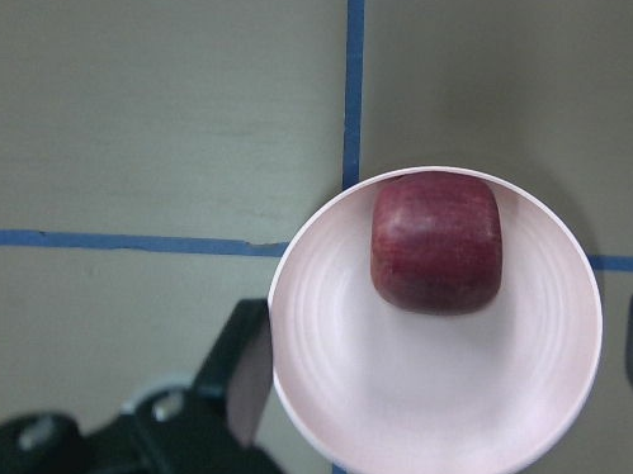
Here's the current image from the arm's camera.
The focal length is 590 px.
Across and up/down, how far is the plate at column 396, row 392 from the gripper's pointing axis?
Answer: 2.1 cm to the left / 14.6 cm down.
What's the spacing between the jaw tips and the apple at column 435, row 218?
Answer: Approximately 13.2 cm.
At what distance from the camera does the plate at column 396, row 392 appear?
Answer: Approximately 38.0 cm.
